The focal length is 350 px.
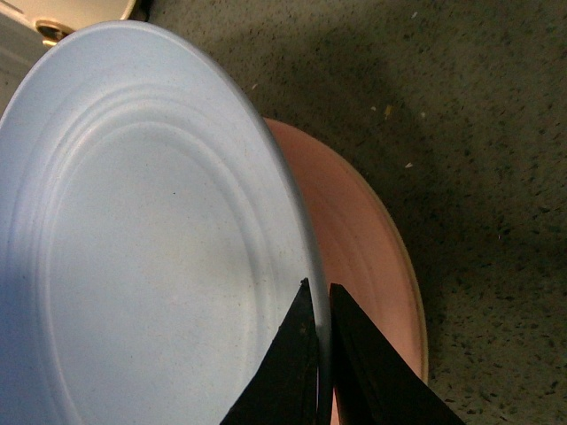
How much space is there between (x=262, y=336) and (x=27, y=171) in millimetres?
155

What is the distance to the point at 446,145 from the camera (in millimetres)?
159

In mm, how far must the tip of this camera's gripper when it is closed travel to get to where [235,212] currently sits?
42

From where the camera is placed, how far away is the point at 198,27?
0.897 feet

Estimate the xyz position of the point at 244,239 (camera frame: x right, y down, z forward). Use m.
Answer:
(-0.013, 0.008, 0.122)

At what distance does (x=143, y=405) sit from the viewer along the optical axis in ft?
0.478

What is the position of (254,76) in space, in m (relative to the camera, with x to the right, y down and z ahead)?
(-0.019, -0.093, 0.232)

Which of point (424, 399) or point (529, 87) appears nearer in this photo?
point (424, 399)

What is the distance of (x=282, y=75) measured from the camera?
8.63 inches

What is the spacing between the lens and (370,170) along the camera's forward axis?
17.8 centimetres

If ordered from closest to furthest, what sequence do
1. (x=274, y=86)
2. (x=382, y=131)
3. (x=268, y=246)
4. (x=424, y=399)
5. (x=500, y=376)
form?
1. (x=424, y=399)
2. (x=268, y=246)
3. (x=500, y=376)
4. (x=382, y=131)
5. (x=274, y=86)

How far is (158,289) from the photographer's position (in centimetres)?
14.0

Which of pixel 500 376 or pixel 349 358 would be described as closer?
pixel 349 358

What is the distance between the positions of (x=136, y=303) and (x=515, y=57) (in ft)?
0.627

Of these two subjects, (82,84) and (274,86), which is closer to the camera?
(82,84)

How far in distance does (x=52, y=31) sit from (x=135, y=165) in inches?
9.45

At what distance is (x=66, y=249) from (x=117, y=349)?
0.061 m

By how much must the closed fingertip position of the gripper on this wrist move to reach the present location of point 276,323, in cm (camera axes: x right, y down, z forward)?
(-1.0, 1.2, 1.4)

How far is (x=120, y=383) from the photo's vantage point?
153 mm

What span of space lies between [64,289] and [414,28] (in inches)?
8.68

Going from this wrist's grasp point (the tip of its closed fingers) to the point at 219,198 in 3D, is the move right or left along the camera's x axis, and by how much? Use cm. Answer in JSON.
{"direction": "left", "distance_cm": 3.1}

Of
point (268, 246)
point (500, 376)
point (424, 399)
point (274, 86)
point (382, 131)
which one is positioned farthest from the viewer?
point (274, 86)

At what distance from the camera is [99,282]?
16.1cm

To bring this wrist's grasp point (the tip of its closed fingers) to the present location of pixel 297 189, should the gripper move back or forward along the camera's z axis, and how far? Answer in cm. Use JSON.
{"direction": "back", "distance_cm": 1.9}

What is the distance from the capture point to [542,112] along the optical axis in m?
0.141

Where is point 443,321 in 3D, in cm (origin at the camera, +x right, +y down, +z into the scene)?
(6.8, 4.5, 14.9)

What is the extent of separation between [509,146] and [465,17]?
67 mm
